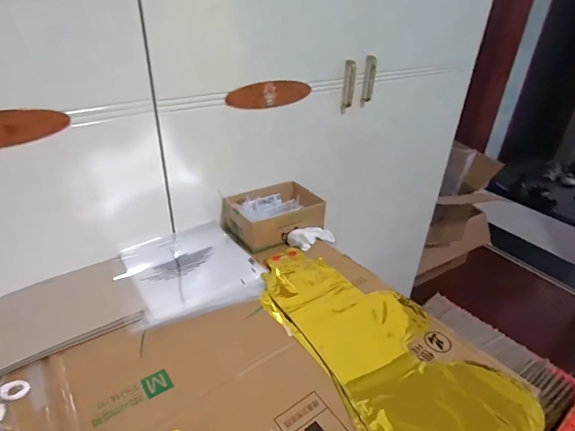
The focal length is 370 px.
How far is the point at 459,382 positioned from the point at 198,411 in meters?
0.34

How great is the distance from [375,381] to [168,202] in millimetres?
487

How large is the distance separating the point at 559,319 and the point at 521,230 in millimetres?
1012

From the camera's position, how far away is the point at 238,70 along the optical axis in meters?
0.74

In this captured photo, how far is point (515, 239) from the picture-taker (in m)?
2.53

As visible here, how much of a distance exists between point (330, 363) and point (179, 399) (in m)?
0.21

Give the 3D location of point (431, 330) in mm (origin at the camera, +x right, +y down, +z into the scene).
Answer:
(223, 179, 576)

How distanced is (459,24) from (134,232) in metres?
1.01

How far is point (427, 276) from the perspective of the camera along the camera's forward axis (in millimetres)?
2148

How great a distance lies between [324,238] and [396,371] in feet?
1.09

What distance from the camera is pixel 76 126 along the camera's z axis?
0.56 meters

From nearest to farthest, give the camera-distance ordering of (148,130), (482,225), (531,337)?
1. (148,130)
2. (531,337)
3. (482,225)

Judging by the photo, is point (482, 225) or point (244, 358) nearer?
point (244, 358)

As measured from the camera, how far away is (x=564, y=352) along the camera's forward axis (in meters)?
1.65

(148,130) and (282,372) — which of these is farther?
(148,130)

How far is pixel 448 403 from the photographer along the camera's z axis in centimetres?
47.0

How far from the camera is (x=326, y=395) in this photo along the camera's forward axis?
471mm

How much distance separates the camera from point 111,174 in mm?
628

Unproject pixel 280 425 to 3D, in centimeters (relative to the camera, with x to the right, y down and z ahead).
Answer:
(-0.9, 24.8, 43.3)

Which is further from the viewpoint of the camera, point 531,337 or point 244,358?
point 531,337

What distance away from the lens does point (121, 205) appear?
66.9cm

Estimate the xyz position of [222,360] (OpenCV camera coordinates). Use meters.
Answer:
(-0.092, 0.205, 0.512)

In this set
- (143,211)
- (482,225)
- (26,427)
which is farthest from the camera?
(482,225)
